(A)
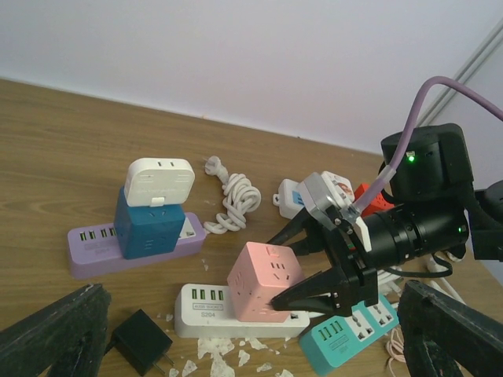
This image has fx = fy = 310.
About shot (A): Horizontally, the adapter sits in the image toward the left.
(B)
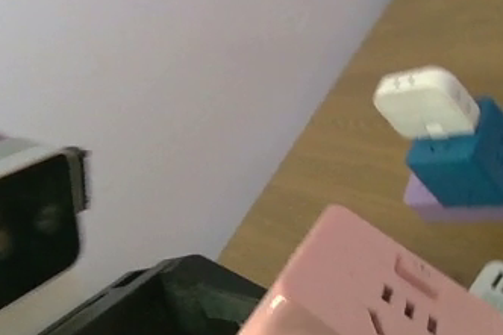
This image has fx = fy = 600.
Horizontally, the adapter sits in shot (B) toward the right.
